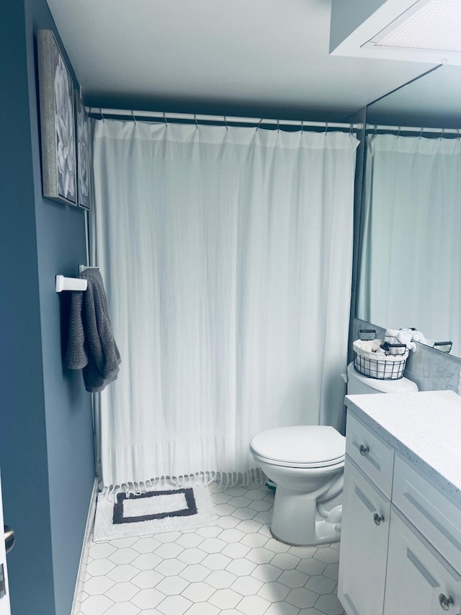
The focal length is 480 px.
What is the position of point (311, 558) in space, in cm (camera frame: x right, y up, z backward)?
(37, -116, -221)

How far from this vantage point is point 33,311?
138 cm

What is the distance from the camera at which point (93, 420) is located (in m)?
2.63

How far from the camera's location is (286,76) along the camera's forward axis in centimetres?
222

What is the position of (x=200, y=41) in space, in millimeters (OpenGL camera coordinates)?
(-115, 1024, -1841)

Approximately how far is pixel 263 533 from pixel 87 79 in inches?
93.8

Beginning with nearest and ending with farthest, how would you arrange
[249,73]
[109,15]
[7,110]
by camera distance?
[7,110] < [109,15] < [249,73]

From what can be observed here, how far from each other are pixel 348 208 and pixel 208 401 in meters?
1.37

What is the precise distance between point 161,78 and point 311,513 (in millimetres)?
2189

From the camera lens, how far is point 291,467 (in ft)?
7.08

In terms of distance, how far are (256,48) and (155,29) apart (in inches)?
16.2

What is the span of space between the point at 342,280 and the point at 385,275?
0.31m

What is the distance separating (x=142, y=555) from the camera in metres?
2.24

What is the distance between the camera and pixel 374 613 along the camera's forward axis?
5.05 ft

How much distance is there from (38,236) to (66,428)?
784mm

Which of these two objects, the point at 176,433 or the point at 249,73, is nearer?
the point at 249,73

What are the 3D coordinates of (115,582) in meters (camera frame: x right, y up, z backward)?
(-0.49, -1.18, -2.06)

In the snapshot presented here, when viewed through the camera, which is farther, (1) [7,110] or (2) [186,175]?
(2) [186,175]

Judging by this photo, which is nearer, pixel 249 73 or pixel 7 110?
pixel 7 110

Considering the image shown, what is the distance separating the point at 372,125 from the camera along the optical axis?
261 centimetres

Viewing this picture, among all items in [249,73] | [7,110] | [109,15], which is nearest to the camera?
[7,110]

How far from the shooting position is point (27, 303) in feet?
4.51

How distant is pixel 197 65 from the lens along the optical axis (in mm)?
2088
